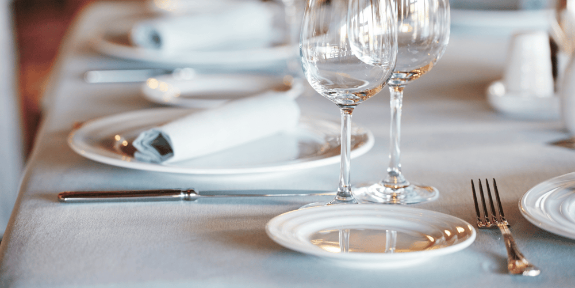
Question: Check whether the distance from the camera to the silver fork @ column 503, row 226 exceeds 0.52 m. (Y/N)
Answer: Y

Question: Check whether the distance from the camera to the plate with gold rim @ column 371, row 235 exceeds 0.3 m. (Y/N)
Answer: Y

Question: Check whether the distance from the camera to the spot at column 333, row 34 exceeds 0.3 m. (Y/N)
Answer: Y

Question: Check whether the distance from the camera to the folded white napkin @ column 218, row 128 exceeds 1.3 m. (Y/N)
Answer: N

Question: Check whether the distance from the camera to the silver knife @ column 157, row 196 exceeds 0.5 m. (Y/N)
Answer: Y

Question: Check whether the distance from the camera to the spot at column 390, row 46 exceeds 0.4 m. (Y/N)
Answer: Y

